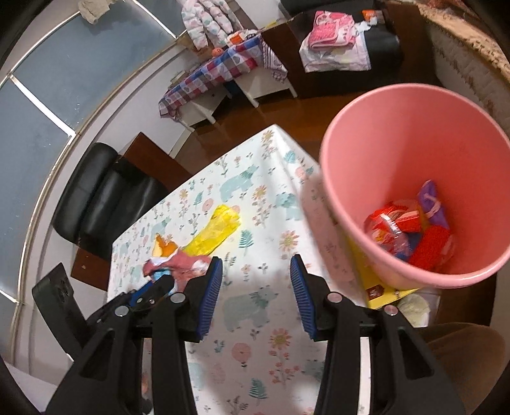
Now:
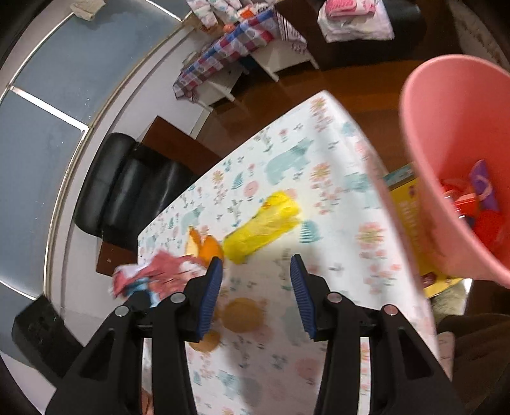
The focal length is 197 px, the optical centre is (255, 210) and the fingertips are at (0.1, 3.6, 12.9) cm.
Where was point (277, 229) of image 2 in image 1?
[221, 236]
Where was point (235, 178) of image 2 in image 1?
[197, 196]
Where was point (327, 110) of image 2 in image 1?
[273, 141]
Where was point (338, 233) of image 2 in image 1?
[266, 239]
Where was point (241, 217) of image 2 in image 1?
[197, 227]
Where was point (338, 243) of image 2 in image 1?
[265, 247]
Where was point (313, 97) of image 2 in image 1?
[265, 130]
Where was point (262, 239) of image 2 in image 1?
[211, 243]
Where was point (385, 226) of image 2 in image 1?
[300, 233]
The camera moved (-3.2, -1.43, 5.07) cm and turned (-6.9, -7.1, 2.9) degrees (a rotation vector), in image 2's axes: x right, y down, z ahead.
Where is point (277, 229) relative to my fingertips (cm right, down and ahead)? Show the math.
Match in image 1: (221, 236)
Lens distortion: small
With the camera's turn undone = (221, 236) rotated by (6.9, 7.1, -2.9) degrees = (247, 213)
Shift in x = 247 - 277 = -30 px
Pixels from centre = 247 - 255 = -8 px
Depth = (focal length * move right - pixels from centre * move ahead) / shift = (197 * (-3.2) - (-8) * 5.07) / (-30) = (-630.4 - (-40.56)) / (-30) = -589.84 / (-30) = 19.7 cm
Right of the camera = (x - centre x) * depth / focal length = (277 - 255) * 19.7 / 197 = 2.2 cm
Down from the camera = (y - centre y) * depth / focal length = (229 - 210) * 19.7 / 197 = 1.9 cm
From the fingertips = (right, down, depth) - fingertips = (2.2, 1.9, 19.7) - (0.1, 3.6, 12.9) = (2.1, -1.7, 6.8) cm
Is that point where the fingertips would close? no
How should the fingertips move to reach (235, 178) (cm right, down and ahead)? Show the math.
Match in image 1: (197, 196)
Lens distortion: too large to triangulate
Estimated depth: about 27.4 cm
Right of the camera = (x - centre x) * depth / focal length = (235 - 255) * 27.4 / 197 = -2.8 cm
Down from the camera = (y - centre y) * depth / focal length = (178 - 210) * 27.4 / 197 = -4.5 cm
From the fingertips = (right, down, depth) - fingertips = (-2.8, -4.5, 27.4) - (0.1, 3.6, 12.9) = (-2.9, -8.1, 14.5) cm
Is that point where the fingertips would close? no
